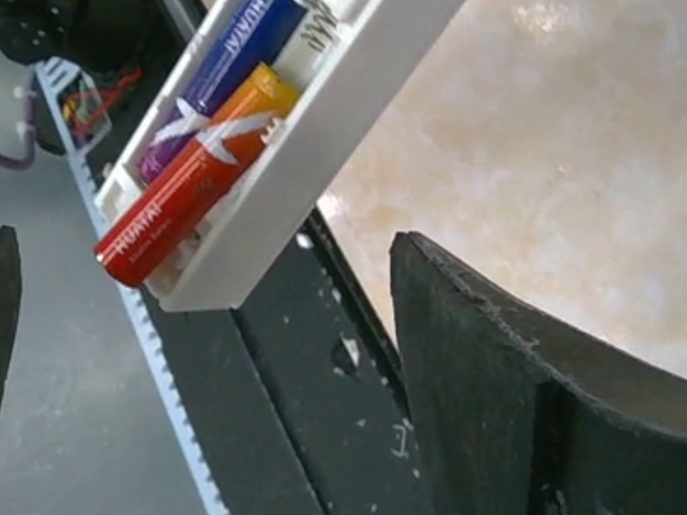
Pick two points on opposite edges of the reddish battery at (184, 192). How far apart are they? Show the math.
True size ~ 4.3 cm
Edges: (110, 275), (284, 82)
Size in the image = sqrt((284 - 110)**2 + (275 - 82)**2) = 260 px
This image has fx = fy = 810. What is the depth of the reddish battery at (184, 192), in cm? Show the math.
Depth = focal length * true size / size in the image = 810 * 4.3 / 260 = 13.4 cm
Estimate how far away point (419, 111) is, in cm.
41.5
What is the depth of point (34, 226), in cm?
56.3
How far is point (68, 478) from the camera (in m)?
0.493
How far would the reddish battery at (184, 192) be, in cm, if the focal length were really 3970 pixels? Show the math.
Depth = focal length * true size / size in the image = 3970 * 4.3 / 260 = 65.7 cm
